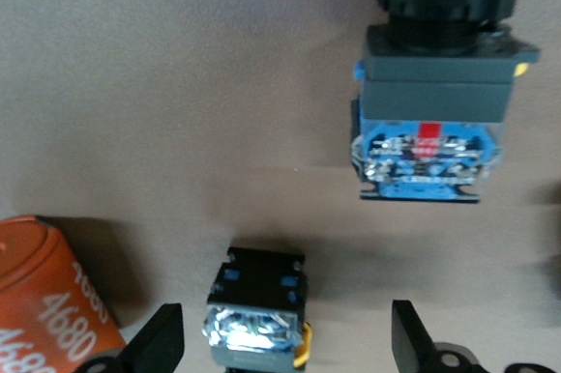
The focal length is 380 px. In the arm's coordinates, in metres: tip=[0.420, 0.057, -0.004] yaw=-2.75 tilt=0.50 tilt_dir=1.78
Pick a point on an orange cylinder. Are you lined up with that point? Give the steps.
Orange cylinder: at (56, 323)
Spot straight below the gripper: (288, 312)
Gap right in the picture ≈ -0.086 m
Gap up in the picture ≈ 0.018 m (measured in the arm's xy plane; from this camera angle, the point appears below the landing spot)
Picture right, in the arm's axes = (cos(yaw), sin(yaw)) = (cos(-2.75), sin(-2.75)) = (-0.924, -0.382)
Picture up, in the arm's axes = (-sin(yaw), cos(yaw)) = (0.382, -0.924)
Move = gap right × picture right + gap up × picture up = -0.086 × (-0.924, -0.382) + 0.018 × (0.382, -0.924) = (0.086, 0.016) m
New position = tip + move = (0.420, 0.057) + (0.086, 0.016) = (0.506, 0.073) m
Distance to move = √(0.086² + 0.016²) = 0.087 m
Lined up (within 0.02 m)? 0.087 ≥ 0.02, so no
